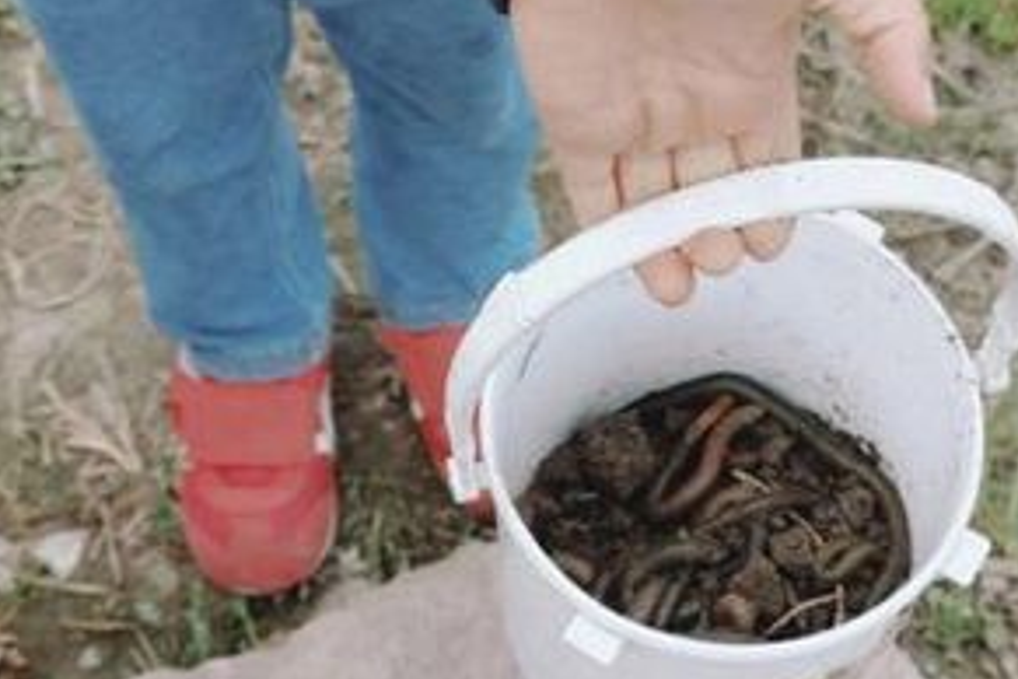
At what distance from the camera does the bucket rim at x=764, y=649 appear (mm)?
Approximately 907 millimetres.
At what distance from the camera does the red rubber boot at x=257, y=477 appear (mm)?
Approximately 1173 millimetres.
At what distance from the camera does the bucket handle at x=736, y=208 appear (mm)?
Approximately 801 millimetres.
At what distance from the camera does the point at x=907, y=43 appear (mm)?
Approximately 786 millimetres.
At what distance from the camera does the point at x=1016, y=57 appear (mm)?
Approximately 1454 millimetres.
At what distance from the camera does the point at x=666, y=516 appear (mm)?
Approximately 1037 millimetres.
